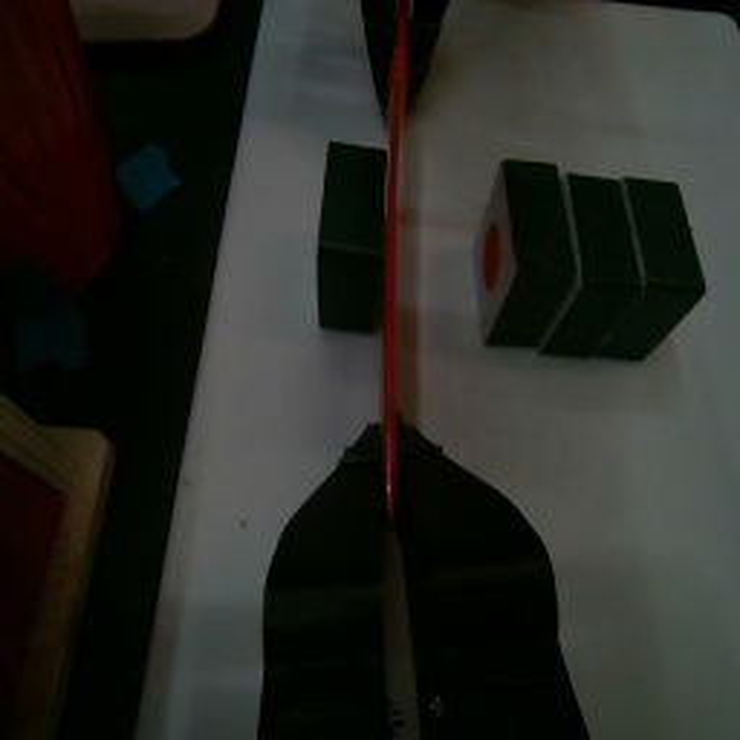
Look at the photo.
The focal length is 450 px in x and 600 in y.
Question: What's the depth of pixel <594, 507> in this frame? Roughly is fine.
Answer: Somewhere near 14 centimetres.

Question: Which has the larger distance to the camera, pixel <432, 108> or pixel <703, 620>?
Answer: pixel <432, 108>

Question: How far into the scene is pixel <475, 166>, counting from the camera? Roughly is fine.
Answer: Looks like 18 centimetres.

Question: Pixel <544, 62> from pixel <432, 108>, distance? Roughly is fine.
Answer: 6 centimetres or so.

